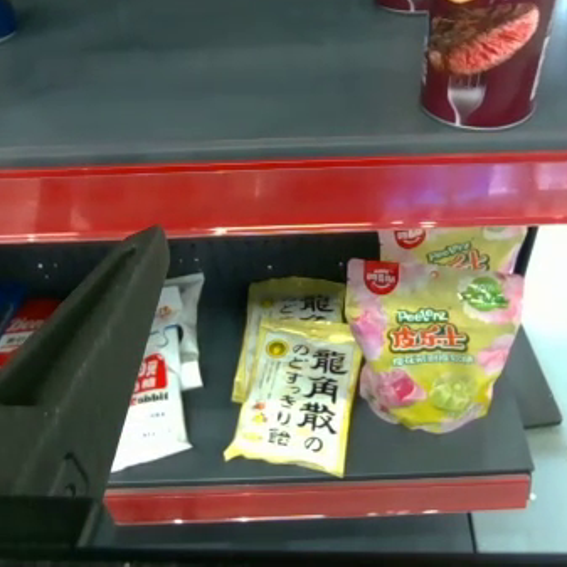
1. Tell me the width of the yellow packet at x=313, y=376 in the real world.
~11.7 cm
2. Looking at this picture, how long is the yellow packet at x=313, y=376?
~17.3 cm
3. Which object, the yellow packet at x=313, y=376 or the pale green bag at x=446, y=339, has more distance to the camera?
the yellow packet
